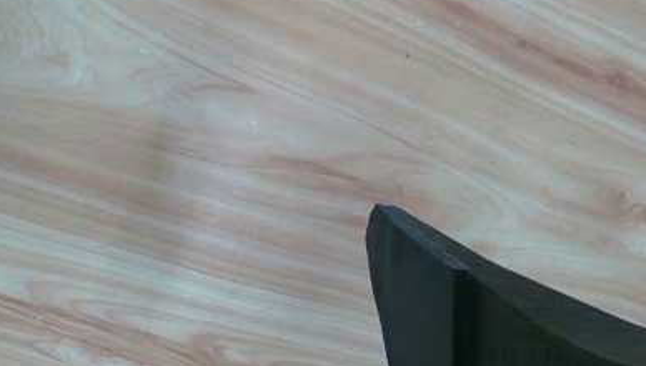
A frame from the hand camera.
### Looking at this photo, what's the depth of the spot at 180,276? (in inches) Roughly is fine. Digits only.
12

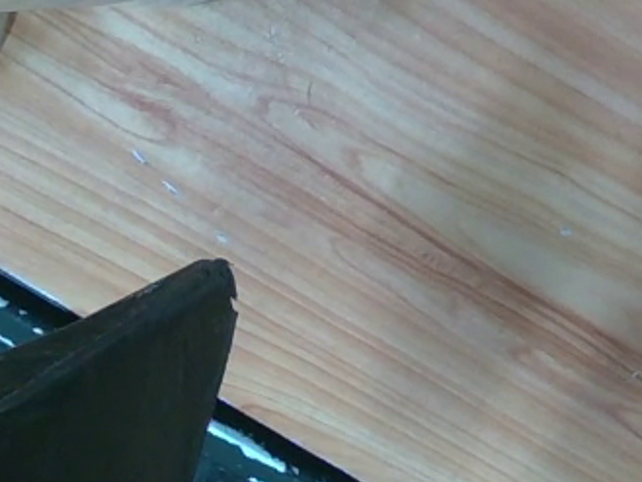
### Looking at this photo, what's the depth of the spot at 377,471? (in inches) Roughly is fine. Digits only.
9

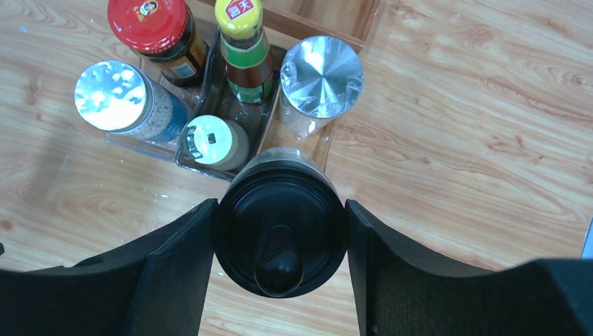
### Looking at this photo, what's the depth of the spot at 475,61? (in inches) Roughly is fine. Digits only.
16

